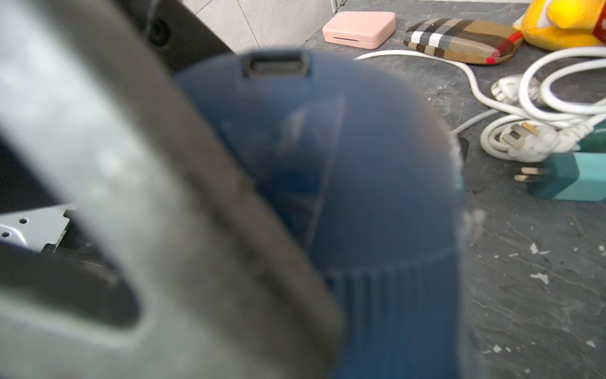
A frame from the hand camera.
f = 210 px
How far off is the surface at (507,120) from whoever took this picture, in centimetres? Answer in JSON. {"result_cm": 24.1}
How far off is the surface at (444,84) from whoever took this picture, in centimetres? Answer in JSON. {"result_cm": 32.6}
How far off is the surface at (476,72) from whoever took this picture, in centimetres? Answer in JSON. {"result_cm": 31.0}
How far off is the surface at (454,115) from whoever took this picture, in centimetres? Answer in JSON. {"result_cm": 29.5}
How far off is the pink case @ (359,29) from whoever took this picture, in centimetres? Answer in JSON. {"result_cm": 43.9}
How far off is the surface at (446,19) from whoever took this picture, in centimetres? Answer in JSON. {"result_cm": 33.6}
